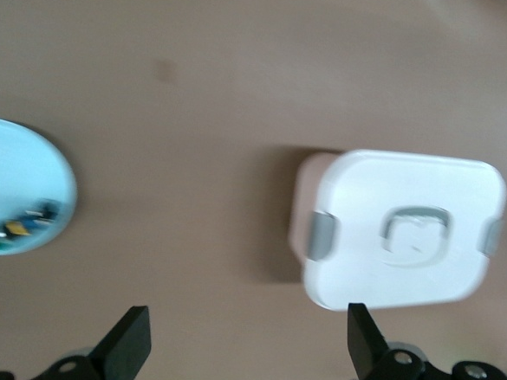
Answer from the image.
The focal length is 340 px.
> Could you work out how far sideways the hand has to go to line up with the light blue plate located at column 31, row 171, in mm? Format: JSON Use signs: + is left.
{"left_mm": 320}
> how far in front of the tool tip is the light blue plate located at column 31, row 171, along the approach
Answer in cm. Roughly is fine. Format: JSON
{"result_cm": 30}
